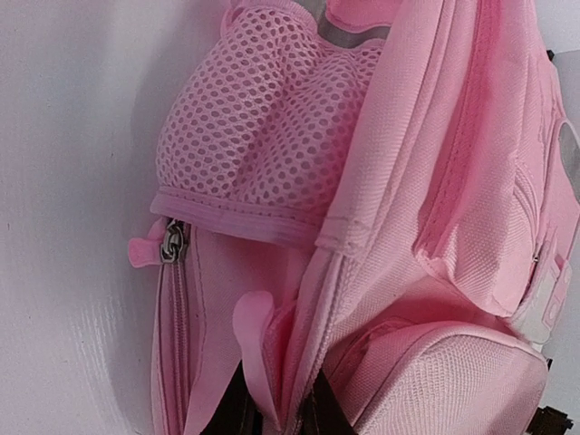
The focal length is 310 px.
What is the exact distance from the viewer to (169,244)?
0.429 feet

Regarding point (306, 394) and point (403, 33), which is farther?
point (403, 33)

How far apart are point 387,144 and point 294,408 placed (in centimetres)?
7.7

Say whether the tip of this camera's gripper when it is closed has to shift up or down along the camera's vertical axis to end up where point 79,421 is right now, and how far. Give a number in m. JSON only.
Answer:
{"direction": "down", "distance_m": 0.077}

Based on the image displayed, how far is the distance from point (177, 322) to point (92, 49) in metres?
0.145

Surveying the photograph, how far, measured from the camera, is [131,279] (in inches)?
5.67

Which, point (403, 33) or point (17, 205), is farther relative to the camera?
point (17, 205)

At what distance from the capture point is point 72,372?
13.0 cm

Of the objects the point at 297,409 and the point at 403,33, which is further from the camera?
the point at 403,33

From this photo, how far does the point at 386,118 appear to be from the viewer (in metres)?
0.087

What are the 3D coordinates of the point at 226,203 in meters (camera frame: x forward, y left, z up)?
(0.112, 0.021, 0.003)

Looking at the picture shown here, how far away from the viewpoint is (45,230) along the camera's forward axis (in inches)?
4.83

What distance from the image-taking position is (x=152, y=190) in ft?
0.480

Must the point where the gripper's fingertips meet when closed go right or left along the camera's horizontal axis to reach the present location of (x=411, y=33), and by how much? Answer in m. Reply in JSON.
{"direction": "right", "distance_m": 0.047}

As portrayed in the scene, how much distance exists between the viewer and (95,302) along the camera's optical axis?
0.446ft

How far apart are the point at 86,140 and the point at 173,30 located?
0.245ft

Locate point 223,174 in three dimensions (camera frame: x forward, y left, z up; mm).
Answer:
(113, 22, 14)

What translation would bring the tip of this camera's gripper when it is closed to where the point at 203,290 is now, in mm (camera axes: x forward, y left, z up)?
(37, 35, 17)

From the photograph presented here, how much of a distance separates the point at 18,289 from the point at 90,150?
83 millimetres

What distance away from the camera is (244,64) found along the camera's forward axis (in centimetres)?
11.1

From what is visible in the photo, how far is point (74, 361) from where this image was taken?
5.14 inches

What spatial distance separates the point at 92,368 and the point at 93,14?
19.5 centimetres

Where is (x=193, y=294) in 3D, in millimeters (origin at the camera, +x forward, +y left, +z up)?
(134, 41, -38)

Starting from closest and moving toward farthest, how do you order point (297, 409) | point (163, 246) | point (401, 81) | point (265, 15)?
point (297, 409), point (401, 81), point (265, 15), point (163, 246)

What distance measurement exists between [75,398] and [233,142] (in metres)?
0.171

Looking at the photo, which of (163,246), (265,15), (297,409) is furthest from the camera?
(163,246)

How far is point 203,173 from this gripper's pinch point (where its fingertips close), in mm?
76
